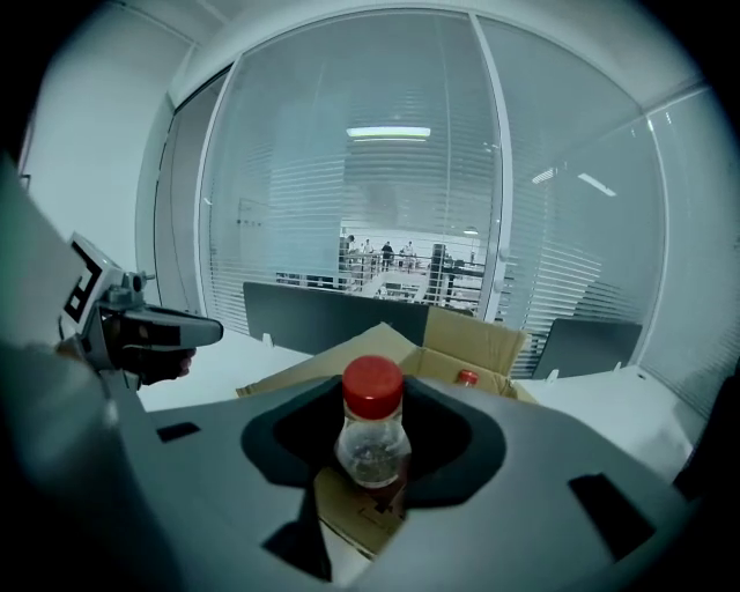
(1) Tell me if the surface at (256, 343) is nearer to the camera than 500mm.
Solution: No.
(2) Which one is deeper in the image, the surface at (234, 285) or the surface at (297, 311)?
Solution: surface at (234, 285)
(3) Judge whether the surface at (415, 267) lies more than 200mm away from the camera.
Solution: Yes.
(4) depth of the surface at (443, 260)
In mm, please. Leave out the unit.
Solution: 509
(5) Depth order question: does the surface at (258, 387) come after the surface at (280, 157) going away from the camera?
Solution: No.
